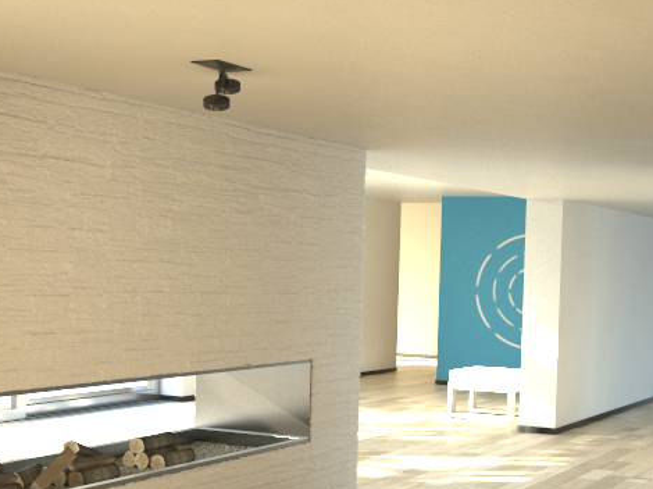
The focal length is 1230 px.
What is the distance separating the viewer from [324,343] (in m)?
6.14

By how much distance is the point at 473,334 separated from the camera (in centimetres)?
1411

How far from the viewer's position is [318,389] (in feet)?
20.0

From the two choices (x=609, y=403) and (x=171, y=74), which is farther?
(x=609, y=403)

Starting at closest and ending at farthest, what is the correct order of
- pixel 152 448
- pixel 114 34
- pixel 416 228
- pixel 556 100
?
pixel 114 34, pixel 556 100, pixel 152 448, pixel 416 228

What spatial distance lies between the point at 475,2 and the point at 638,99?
63.6 inches

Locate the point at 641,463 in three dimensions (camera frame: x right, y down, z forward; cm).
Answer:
(225, 156, 861)

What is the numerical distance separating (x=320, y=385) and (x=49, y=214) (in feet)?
6.94

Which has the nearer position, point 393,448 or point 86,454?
point 86,454

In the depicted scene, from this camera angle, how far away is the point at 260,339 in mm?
5612

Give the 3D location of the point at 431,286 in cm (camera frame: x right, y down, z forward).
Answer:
(159, 64, 1858)

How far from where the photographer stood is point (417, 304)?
1868 cm

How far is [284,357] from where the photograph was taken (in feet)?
19.0

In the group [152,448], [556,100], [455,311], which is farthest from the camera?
[455,311]

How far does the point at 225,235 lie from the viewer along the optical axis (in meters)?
5.35

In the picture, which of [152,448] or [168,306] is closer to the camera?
[168,306]

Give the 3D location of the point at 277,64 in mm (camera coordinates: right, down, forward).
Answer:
(-149, -551, 3853)

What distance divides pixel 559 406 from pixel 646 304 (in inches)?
115

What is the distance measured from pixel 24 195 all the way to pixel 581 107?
2018 millimetres

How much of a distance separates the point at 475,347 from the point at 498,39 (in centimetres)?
1100

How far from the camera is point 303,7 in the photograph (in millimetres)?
3000

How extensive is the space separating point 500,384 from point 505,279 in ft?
10.7

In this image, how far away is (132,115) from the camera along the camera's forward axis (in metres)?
4.80
